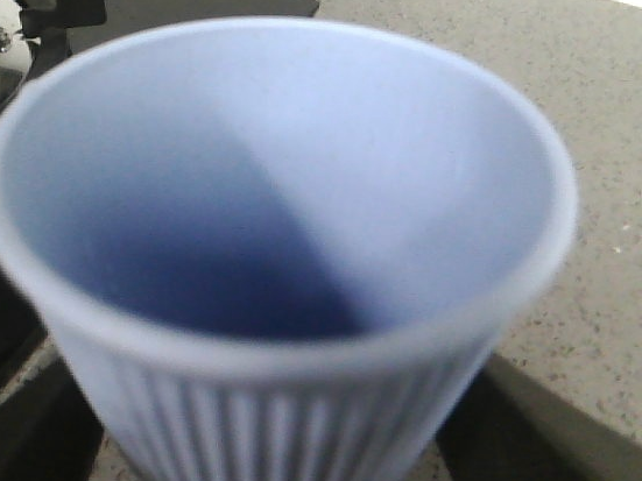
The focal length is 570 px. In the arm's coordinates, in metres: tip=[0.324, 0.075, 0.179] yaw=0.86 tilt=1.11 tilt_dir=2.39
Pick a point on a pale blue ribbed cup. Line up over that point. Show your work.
Pale blue ribbed cup: pixel (273, 228)
Spot straight below the gripper: (264, 477)
Offset right in the picture ≈ 0.001 m
Offset up in the picture ≈ 0.040 m
Picture right, in the arm's axes = (cos(yaw), sin(yaw)) = (cos(0.86), sin(0.86)) = (0.652, 0.758)
Picture up, in the arm's axes = (-sin(yaw), cos(yaw)) = (-0.758, 0.652)
Move = offset right × picture right + offset up × picture up = 0.001 × (0.652, 0.758) + 0.040 × (-0.758, 0.652) = (-0.030, 0.027) m
New position = tip + move = (0.324, 0.075) + (-0.030, 0.027) = (0.294, 0.102) m
Distance to move = √((-0.030)² + 0.027²) = 0.040 m
Lined up before the move (within 0.02 m)? 0.040 ≥ 0.02, so no
